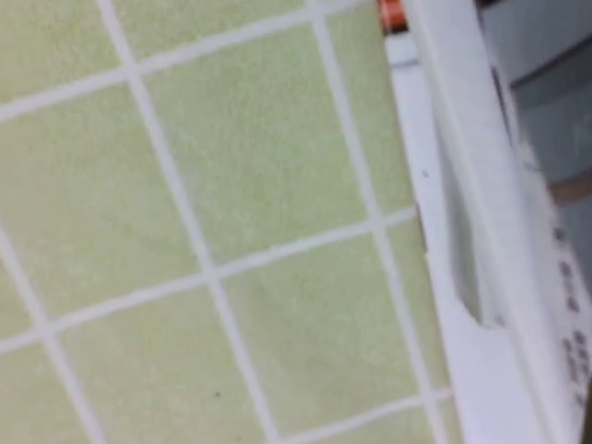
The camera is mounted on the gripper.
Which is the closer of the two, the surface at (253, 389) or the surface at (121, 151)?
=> surface at (121, 151)
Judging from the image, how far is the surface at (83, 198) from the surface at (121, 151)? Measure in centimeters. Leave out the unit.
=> 1.3
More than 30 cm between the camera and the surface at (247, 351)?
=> No.
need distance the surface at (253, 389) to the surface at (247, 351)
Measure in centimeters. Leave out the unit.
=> 1.0
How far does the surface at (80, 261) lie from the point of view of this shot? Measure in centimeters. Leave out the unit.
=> 18.5
